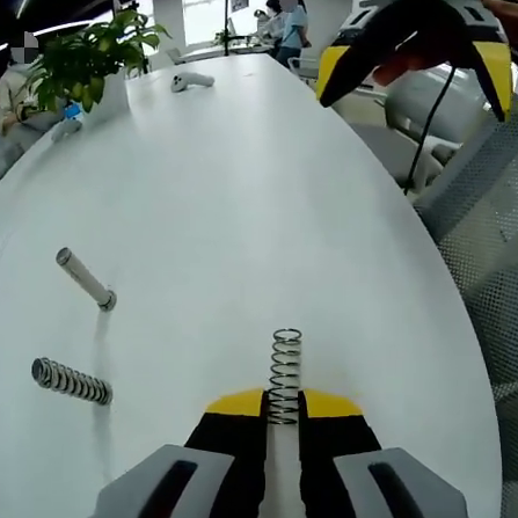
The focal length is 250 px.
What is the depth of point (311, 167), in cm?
23.8
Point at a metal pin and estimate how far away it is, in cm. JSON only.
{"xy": [106, 299], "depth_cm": 14.0}
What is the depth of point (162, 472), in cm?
4.4
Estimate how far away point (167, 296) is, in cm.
15.2
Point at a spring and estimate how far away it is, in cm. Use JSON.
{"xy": [284, 389], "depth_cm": 12.2}
